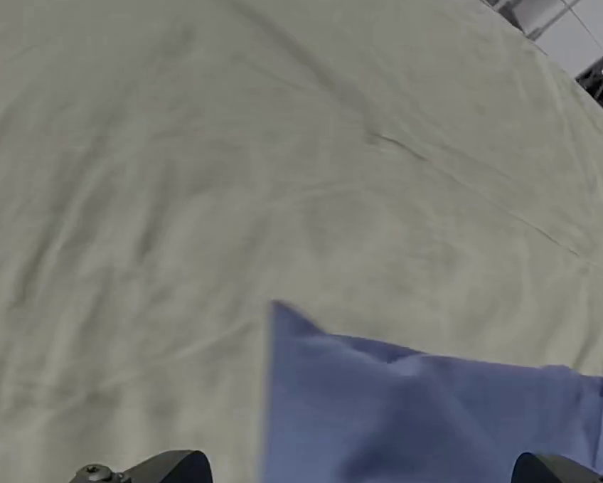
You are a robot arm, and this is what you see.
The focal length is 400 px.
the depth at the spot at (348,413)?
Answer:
About 17.4 cm.
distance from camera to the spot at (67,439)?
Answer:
About 12.2 cm.
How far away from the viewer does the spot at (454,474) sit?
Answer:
About 17.6 cm.
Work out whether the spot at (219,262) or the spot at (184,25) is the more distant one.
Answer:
The spot at (184,25).
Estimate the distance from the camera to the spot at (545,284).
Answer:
About 31.7 cm.
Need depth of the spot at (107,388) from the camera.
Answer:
About 13.8 cm.
